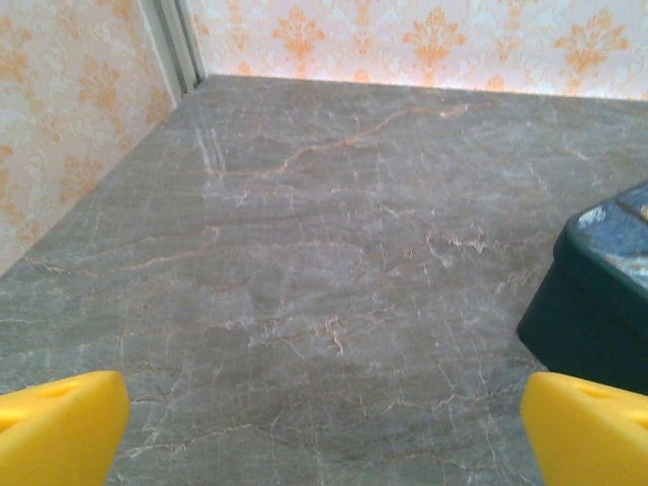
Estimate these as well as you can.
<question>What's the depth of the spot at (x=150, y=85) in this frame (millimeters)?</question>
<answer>450 mm</answer>
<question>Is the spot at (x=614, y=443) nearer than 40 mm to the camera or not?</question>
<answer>no</answer>
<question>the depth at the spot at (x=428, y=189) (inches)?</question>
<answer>11.5 in</answer>
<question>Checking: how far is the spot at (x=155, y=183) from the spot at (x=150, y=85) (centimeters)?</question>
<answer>19.5 cm</answer>
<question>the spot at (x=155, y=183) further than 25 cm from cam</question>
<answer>yes</answer>
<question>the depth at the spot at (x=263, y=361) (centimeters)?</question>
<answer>20.6 cm</answer>
